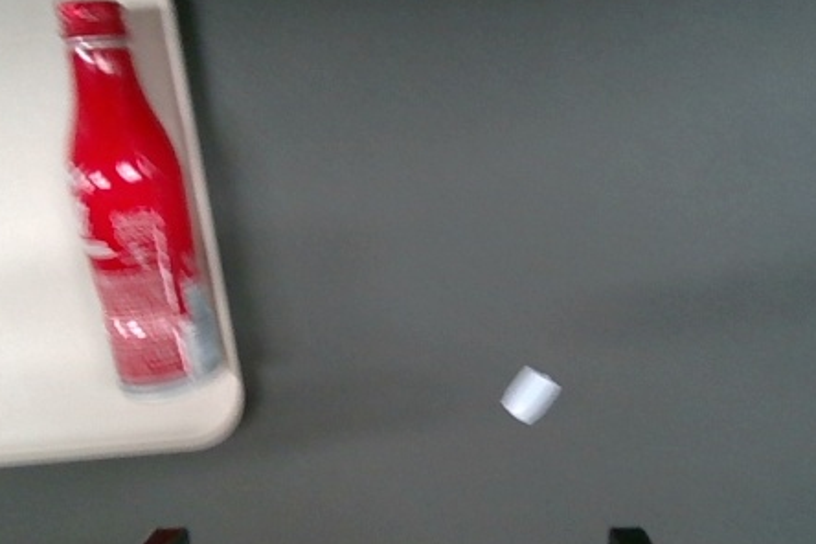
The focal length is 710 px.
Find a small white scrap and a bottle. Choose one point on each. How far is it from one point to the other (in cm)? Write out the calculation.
Small white scrap: at (528, 396), depth ~ 41.1 cm
Bottle: at (135, 225), depth ~ 34.3 cm
Offset across the image ~ 22.0 cm
Depth offset = 41.1 - 34.3 = 6.8 cm
Straight-line distance = sqrt(offset across the image**2 + depth offset**2) = sqrt(22.0**2 + 6.8**2) = 23.0 cm
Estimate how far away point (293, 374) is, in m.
0.403
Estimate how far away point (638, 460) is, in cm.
42.5
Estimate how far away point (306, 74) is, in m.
0.359
